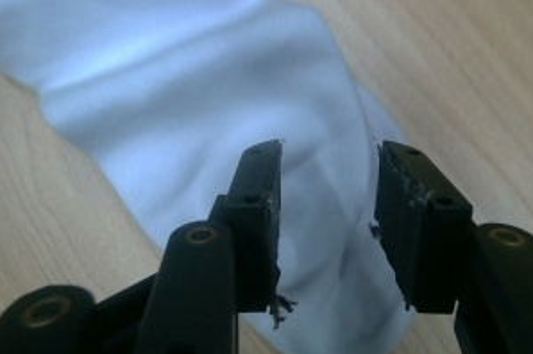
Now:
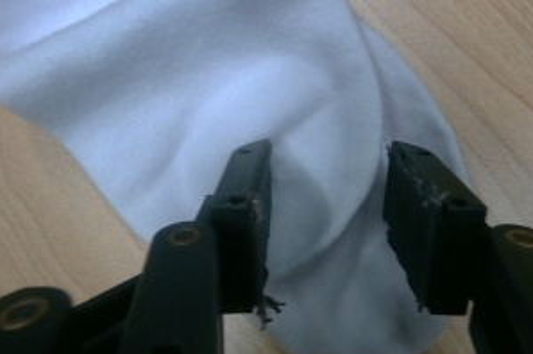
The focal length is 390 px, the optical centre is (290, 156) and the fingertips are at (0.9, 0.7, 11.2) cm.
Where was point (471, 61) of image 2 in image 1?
[439, 114]
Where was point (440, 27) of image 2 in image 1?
[417, 85]
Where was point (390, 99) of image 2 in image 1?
[374, 141]
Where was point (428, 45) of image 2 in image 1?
[406, 99]
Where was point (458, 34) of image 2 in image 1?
[430, 92]
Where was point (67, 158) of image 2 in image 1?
[96, 177]
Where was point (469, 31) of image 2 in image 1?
[439, 90]
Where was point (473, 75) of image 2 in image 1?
[440, 126]
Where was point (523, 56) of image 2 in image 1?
[479, 113]
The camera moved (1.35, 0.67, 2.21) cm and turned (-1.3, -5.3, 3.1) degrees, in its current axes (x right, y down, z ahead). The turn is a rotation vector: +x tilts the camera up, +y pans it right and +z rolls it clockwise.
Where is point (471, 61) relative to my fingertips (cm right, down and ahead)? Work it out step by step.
In image 1: (439, 114)
Lens distortion: small
With the camera's turn undone = (439, 114) rotated by (1.3, 5.3, -3.1) degrees = (480, 94)
Shift in y = 94 - 61 = 33 px
Pixels from centre = 94 - 156 = -62 px
Depth = (focal length × move down - pixels from centre × move ahead) / shift = (390 × 0.67 - (-62) × 2.21) / 33 = (261.3 - (-137.02)) / 33 = 398.32 / 33 = 12.1 cm
Right of the camera = (x - centre x) × depth / focal length = (471 - 290) × 12.1 / 390 = 5.6 cm
Down from the camera = (y - centre y) × depth / focal length = (61 - 156) × 12.1 / 390 = -2.9 cm
From the fingertips = (right, down, depth) - fingertips = (5.6, -2.9, 12.1) - (0.9, 0.7, 11.2) = (4.7, -3.6, 0.9) cm
If I closed now, would that point be between the fingertips? no
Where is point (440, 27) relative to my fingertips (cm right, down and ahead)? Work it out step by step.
In image 1: (417, 85)
Lens distortion: small
With the camera's turn undone = (417, 85) rotated by (1.3, 5.3, -3.1) degrees = (454, 65)
Shift in y = 65 - 27 = 38 px
Pixels from centre = 65 - 156 = -91 px
Depth = (focal length × move down - pixels from centre × move ahead) / shift = (390 × 0.67 - (-91) × 2.21) / 38 = (261.3 - (-201.11)) / 38 = 462.41 / 38 = 12.2 cm
Right of the camera = (x - centre x) × depth / focal length = (440 - 290) × 12.2 / 390 = 4.7 cm
Down from the camera = (y - centre y) × depth / focal length = (27 - 156) × 12.2 / 390 = -4.0 cm
From the fingertips = (right, down, depth) - fingertips = (4.7, -4.0, 12.2) - (0.9, 0.7, 11.2) = (3.8, -4.7, 1.0) cm
If I closed now, would that point be between the fingertips? no
